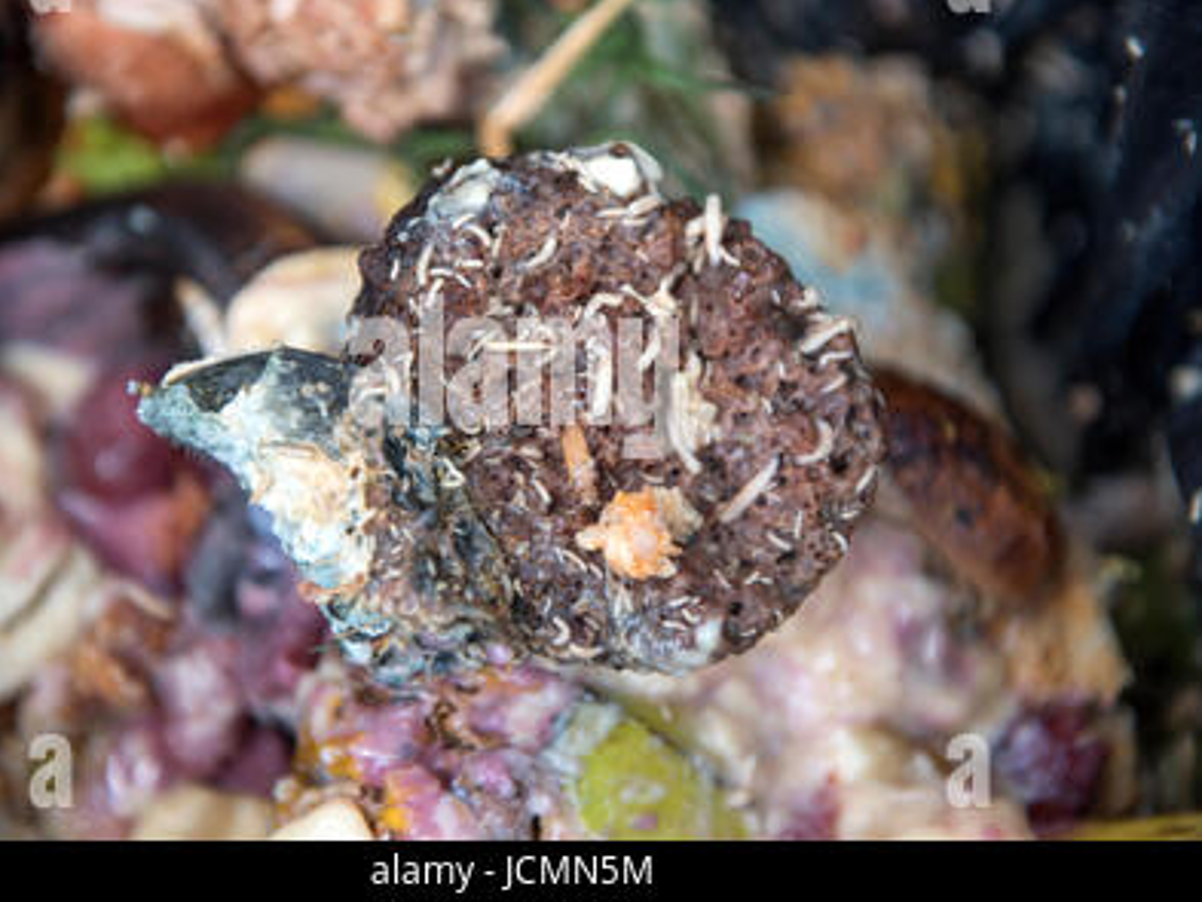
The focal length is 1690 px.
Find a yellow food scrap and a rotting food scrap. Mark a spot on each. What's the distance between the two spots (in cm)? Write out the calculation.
Yellow food scrap: pixel (643, 533), depth ≈ 18.4 cm
Rotting food scrap: pixel (564, 469), depth ≈ 18.8 cm
Difference in the image plane ≈ 1.1 cm
Depth difference = 18.8 − 18.4 = 0.4 cm
Distance = √(difference in the image plane² + depth difference²) = √(1.1² + 0.4²) = 1.2 cm
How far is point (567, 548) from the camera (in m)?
0.190
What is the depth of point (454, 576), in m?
0.194
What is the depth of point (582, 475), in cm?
18.7
